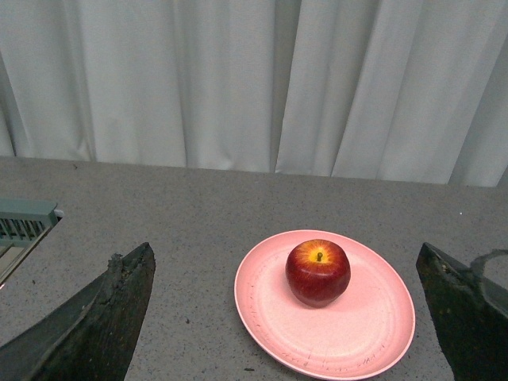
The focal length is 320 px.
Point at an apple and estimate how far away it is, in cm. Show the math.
Location: (317, 273)
Edges: (289, 286), (347, 257)
Size in pixels = sqrt((347 - 289)**2 + (286 - 257)**2) = 65 px
Actual size ~ 7.9 cm
Distance from the camera = focal length * actual size / size in pixels = 320 * 7.9 / 65 = 38.9 cm
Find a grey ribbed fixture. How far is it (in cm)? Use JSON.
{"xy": [24, 222], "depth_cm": 55.6}
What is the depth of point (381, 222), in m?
0.580
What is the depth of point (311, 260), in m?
0.382
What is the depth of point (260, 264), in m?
0.452
